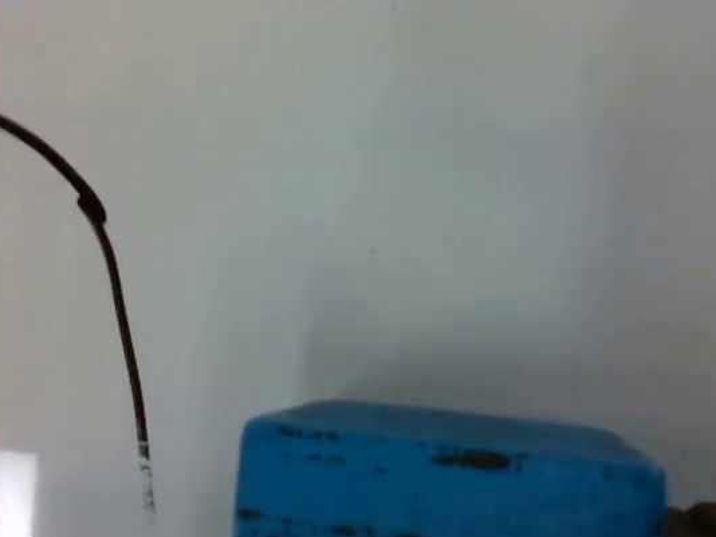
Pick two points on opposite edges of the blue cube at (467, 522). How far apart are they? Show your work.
Actual size: about 5.2 cm
Edges: (233, 522), (664, 522)
Size in the image = 664 - 233 = 431 px
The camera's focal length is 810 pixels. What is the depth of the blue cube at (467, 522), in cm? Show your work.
Distance from the camera = focal length * actual size / size in the image = 810 * 5.2 / 431 = 9.8 cm
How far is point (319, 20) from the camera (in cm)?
15.4
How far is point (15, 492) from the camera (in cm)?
16.0
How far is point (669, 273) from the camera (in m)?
0.14
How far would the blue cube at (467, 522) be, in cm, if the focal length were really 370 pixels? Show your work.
Distance from the camera = focal length * actual size / size in the image = 370 * 5.2 / 431 = 4.5 cm
